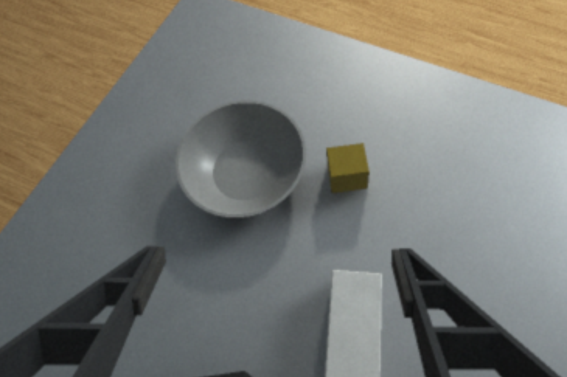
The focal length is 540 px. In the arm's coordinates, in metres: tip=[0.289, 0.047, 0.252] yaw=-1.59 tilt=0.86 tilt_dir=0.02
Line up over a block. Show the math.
Block: at (353, 340)
Going straight down, the gripper lands at: (317, 375)
Offset right in the image ≈ 0.029 m
Offset up in the image ≈ 0.022 m
Image right, in the arm's axes = (cos(yaw), sin(yaw)) = (cos(-1.59), sin(-1.59)) = (-0.019, -1.000)
Image up, in the arm's axes = (-sin(yaw), cos(yaw)) = (1.000, -0.019)
Move = offset right · image right + offset up · image up = 0.029 · (-0.019, -1.000) + 0.022 · (1.000, -0.019) = (0.021, -0.029) m
Goal = tip + move = (0.289, 0.047) + (0.021, -0.029) = (0.310, 0.018) m
Distance to move = √(0.021² + (-0.029)²) = 0.036 m
Already lined up (within 0.02 m)? 0.036 ≥ 0.02, so no
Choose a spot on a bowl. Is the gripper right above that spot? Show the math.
Bowl: at (241, 159)
Going straight down, the gripper lands at: (317, 375)
Offset right in the image ≈ -0.076 m
Offset up in the image ≈ 0.197 m
Image right, in the arm's axes = (cos(yaw), sin(yaw)) = (cos(-1.59), sin(-1.59)) = (-0.019, -1.000)
Image up, in the arm's axes = (-sin(yaw), cos(yaw)) = (1.000, -0.019)
Move = offset right · image right + offset up · image up = -0.076 · (-0.019, -1.000) + 0.197 · (1.000, -0.019) = (0.198, 0.072) m
Goal = tip + move = (0.289, 0.047) + (0.198, 0.072) = (0.487, 0.119) m
Distance to move = √(0.198² + 0.072²) = 0.211 m
Lined up (within 0.02 m)? 0.211 ≥ 0.02, so no
